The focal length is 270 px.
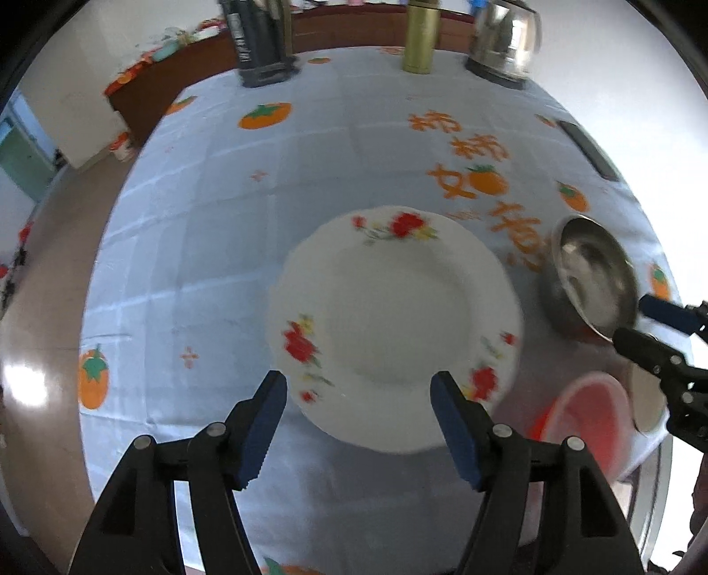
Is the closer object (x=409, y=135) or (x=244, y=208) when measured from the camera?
(x=244, y=208)

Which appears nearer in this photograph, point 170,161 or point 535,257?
point 535,257

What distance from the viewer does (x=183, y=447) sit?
66 millimetres

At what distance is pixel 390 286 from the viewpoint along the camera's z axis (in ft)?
0.700

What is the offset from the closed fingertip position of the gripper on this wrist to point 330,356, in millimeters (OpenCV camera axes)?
(-18, 2, 60)

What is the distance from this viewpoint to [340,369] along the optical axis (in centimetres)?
18.8

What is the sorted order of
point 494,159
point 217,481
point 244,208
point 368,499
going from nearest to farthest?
point 217,481 → point 368,499 → point 244,208 → point 494,159

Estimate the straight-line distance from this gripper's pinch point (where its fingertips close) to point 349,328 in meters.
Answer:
0.074

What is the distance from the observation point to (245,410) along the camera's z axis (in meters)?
0.084

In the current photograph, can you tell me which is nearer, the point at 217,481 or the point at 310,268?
the point at 217,481

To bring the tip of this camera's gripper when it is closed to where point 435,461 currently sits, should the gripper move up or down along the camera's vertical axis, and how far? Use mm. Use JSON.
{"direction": "down", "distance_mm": 88}

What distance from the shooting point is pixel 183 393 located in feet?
0.666

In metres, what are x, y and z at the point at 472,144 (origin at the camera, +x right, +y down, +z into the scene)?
(0.157, -0.219, 0.300)

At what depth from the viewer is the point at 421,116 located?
12.73 inches

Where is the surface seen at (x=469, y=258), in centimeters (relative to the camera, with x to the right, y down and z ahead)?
(8.8, -3.6, 19.8)

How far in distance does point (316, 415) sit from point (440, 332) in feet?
0.358

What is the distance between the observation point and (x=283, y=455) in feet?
0.610

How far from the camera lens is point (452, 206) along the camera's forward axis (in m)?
0.260

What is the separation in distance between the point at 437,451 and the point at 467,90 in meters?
0.573

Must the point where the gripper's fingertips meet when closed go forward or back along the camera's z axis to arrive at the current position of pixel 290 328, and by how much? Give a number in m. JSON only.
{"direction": "forward", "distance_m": 0.052}

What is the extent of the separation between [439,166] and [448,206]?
0.065m

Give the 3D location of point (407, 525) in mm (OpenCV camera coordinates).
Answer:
(41, 177, 163)

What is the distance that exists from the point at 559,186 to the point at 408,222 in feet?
0.894

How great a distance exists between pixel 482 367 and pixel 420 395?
0.157ft

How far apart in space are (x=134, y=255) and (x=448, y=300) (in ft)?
1.203

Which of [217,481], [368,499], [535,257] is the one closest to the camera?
[217,481]

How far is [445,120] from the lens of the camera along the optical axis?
32.1cm
